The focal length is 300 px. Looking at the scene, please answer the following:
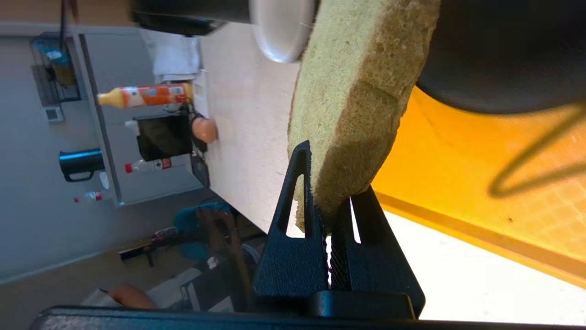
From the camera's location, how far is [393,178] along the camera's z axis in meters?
0.308

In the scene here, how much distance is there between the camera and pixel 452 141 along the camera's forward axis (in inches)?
9.93

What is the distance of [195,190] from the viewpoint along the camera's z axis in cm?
191.3

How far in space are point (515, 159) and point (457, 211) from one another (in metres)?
0.063

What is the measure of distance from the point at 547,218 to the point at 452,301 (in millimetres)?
119

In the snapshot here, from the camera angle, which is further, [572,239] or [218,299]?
[218,299]

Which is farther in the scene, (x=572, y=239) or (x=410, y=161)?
(x=410, y=161)

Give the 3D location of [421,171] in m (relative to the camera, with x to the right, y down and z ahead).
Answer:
(0.119, 0.007, 0.280)

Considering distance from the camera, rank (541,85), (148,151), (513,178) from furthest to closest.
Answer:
(148,151), (513,178), (541,85)

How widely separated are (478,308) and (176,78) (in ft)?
2.869

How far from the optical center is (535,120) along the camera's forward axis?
0.664 ft

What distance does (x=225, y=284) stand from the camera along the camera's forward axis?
91.8 cm

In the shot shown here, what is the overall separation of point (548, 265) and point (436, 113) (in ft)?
0.452

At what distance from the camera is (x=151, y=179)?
1742 mm

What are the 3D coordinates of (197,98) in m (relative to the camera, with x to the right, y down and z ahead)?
(-0.279, -0.184, 0.841)

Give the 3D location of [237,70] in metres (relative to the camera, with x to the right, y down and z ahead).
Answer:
(-0.119, -0.190, 0.604)

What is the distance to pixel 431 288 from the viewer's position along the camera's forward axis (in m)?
0.292

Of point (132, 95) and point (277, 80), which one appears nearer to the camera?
point (277, 80)

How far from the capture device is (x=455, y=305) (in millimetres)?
273

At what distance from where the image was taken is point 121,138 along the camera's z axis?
166.1cm

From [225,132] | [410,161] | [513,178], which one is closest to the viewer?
[513,178]

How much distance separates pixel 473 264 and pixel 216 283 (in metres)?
0.809

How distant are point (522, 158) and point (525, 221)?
0.046 meters
